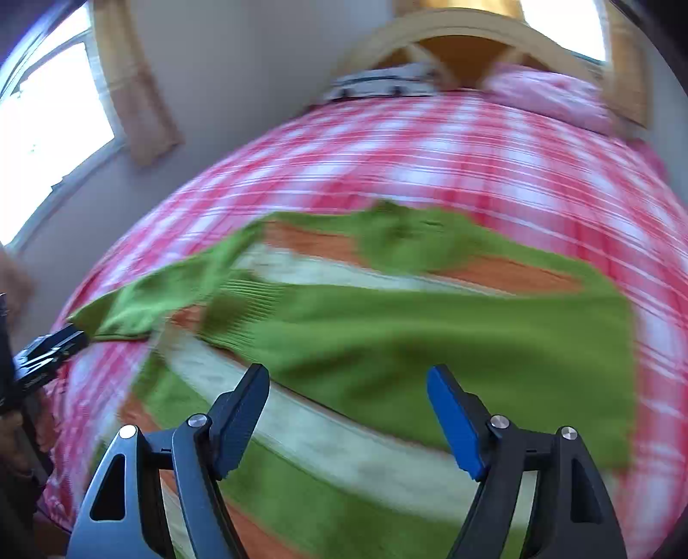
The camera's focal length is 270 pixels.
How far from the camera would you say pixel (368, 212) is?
272 mm or so.
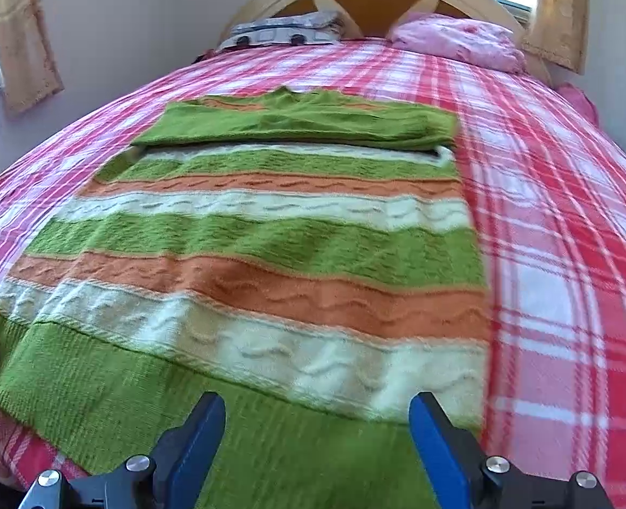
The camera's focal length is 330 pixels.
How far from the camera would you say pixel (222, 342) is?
164 mm or so.
